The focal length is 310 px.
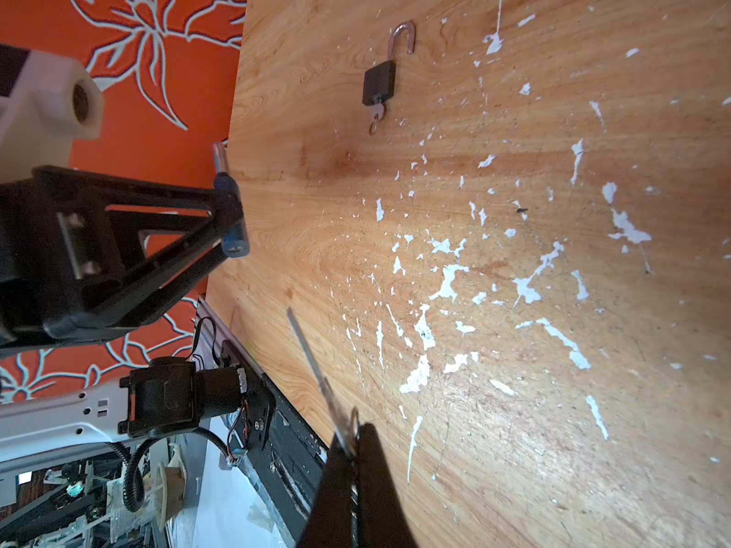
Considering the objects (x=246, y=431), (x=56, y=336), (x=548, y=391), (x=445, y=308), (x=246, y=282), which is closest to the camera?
(x=56, y=336)

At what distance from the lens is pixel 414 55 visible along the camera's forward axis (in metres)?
0.263

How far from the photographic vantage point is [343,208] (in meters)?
0.323

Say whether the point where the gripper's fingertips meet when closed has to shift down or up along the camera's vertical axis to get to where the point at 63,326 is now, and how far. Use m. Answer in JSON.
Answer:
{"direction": "up", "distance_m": 0.028}

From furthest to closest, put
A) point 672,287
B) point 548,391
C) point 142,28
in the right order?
point 142,28, point 548,391, point 672,287

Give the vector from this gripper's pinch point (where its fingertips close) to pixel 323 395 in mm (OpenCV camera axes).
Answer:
(-41, 72, 230)

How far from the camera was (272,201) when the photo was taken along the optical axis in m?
0.447

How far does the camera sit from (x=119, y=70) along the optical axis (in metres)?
0.526

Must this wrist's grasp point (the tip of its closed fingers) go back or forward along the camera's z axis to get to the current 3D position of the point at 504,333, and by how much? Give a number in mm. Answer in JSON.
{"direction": "forward", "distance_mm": 101}

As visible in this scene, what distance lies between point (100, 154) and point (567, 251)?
2.362 feet

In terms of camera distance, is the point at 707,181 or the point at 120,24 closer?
the point at 707,181

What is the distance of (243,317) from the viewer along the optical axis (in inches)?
19.76

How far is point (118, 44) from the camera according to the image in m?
0.517

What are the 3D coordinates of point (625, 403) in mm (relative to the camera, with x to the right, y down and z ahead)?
(125, 58, 154)

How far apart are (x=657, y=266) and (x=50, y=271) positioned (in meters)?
0.263

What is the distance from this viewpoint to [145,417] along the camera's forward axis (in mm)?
355

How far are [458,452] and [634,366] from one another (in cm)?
11.7

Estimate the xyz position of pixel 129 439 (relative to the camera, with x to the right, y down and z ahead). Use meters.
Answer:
(-0.269, 0.176, 0.347)

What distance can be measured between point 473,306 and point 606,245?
0.080 meters

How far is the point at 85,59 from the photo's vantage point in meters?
0.495

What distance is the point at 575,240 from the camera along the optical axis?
172mm

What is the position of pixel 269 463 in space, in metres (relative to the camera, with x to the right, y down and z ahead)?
(-0.125, 0.229, 0.402)

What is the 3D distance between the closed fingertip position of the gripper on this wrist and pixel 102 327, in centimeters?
11.9

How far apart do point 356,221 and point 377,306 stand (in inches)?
3.36

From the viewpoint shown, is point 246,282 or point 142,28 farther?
point 142,28

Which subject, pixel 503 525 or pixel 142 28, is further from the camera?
pixel 142 28

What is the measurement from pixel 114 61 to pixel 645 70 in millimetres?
736
